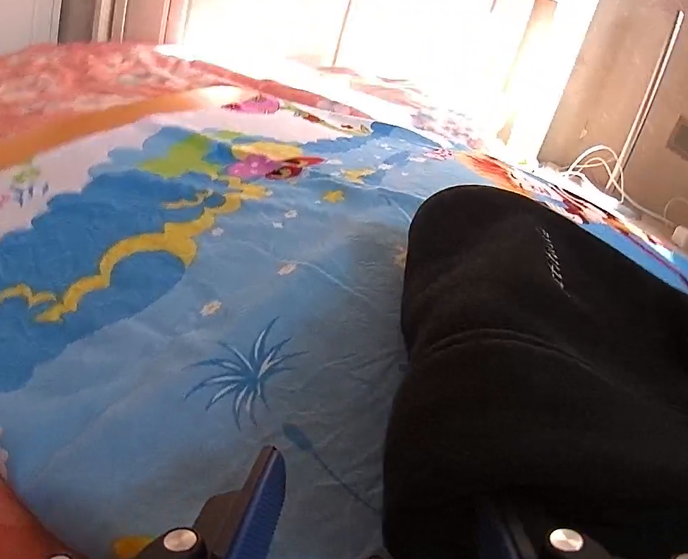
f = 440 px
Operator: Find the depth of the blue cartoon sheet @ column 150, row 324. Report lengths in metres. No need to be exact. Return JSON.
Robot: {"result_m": 0.19}
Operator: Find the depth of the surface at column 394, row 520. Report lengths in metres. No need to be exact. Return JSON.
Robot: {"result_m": 0.10}
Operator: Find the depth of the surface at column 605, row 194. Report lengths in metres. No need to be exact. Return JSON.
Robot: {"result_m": 0.74}
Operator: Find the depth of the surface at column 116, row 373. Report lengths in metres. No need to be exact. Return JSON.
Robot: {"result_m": 0.16}
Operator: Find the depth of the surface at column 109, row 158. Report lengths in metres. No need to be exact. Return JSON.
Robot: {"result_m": 0.35}
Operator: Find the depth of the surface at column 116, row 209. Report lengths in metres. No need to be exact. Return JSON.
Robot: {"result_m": 0.28}
